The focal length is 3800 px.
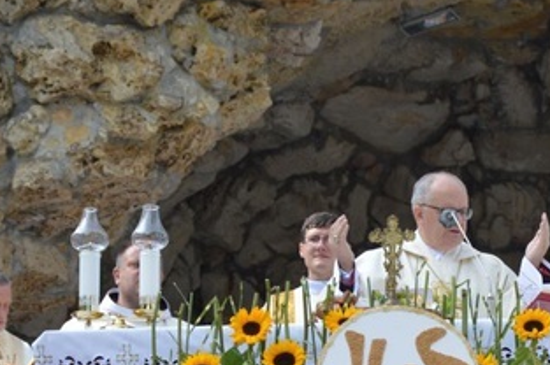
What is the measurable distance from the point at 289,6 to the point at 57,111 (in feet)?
4.74

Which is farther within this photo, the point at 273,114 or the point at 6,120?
the point at 273,114

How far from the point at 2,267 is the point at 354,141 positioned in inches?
159

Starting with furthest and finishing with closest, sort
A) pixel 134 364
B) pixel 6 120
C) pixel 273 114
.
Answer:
pixel 273 114
pixel 6 120
pixel 134 364

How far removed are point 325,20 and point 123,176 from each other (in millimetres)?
1652

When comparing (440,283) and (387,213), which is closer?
(440,283)

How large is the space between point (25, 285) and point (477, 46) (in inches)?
166

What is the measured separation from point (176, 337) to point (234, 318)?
529mm

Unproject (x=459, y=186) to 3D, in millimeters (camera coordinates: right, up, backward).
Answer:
(724, -17, -14929)

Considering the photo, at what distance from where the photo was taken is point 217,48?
18.0 m

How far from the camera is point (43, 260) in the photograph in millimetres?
18037

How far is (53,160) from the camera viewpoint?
1754 cm

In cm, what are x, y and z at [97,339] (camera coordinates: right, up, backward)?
(-61, -54, -1302)

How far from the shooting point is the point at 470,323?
42.1ft

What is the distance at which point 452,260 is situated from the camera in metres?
15.3

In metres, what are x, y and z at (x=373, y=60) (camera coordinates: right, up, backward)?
(0.54, 0.67, -20.80)

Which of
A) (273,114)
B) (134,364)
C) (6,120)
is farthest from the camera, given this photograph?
(273,114)

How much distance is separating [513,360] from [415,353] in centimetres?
112

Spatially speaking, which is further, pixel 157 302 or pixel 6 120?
pixel 6 120

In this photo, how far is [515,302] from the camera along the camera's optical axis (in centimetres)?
1322

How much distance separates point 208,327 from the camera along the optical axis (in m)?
12.9

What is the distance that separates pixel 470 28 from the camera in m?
21.1

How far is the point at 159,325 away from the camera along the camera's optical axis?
13181 mm
